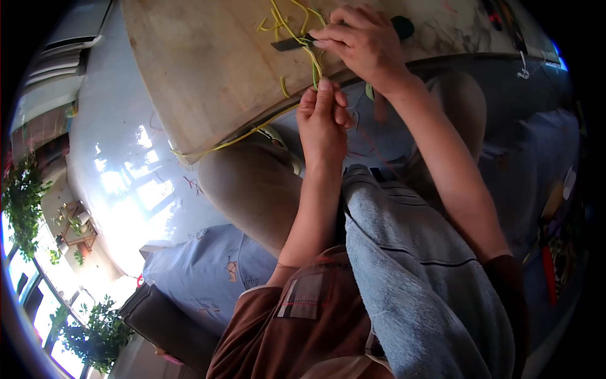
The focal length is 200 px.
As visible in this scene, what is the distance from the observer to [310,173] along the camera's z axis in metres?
0.250

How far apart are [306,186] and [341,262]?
4.39 inches

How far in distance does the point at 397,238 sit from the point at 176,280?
780mm

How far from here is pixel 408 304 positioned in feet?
0.393

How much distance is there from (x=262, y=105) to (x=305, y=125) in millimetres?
71

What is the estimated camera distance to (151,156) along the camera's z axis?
2.209 m

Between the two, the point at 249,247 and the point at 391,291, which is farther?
the point at 249,247

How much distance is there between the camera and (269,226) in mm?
315

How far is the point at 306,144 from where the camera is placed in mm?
240

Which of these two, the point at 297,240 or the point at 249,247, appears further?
the point at 249,247

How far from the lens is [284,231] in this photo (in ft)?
1.070

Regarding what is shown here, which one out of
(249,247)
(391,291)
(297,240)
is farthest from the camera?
(249,247)

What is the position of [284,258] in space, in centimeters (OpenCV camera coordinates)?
(-2.4, 10.2, 32.8)

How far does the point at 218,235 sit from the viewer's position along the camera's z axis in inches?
27.48

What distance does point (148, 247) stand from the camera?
1160 millimetres

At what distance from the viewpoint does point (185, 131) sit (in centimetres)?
27.1

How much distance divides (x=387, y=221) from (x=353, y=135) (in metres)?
0.576

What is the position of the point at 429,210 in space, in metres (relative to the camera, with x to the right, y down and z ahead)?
(0.192, 0.015, 0.238)

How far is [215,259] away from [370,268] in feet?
1.815

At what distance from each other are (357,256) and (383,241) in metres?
0.032

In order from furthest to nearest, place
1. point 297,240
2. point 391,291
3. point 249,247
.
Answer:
point 249,247, point 297,240, point 391,291

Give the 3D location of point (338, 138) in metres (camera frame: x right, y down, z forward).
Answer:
(0.050, -0.079, 0.235)
